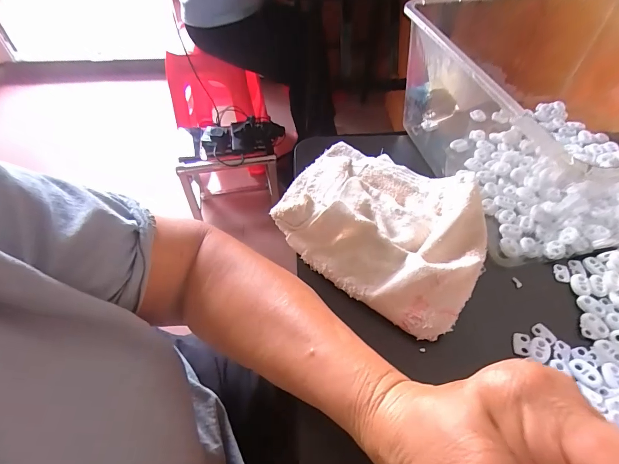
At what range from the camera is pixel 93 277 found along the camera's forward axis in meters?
0.218

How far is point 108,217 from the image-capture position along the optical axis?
0.231 metres

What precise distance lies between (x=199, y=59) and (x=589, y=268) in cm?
121.7

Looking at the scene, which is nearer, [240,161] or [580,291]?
[580,291]

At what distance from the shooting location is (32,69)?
73.73 inches

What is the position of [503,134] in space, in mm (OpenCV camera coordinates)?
(253, -126, 455)

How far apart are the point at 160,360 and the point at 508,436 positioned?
22.6 cm

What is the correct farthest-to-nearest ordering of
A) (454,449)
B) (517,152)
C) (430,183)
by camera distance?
(517,152)
(430,183)
(454,449)

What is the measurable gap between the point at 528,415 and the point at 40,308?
9.16 inches

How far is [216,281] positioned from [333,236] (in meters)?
0.111

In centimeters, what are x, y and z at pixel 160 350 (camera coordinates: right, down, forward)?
(-11.2, 8.9, 26.4)

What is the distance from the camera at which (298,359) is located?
21.9 cm

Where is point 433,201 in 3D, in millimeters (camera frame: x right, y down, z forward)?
(129, -31, 364)

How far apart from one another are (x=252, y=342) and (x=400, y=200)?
213 mm

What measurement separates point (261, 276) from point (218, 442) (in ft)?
0.591

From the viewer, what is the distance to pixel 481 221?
0.308 m

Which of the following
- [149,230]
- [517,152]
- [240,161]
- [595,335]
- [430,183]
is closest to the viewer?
[149,230]

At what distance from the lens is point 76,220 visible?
0.215 meters

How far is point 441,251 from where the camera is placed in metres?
0.308

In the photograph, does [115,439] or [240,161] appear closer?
[115,439]

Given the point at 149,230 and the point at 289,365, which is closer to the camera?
the point at 289,365

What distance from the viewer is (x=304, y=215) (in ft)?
1.104

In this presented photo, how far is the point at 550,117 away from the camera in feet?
1.612
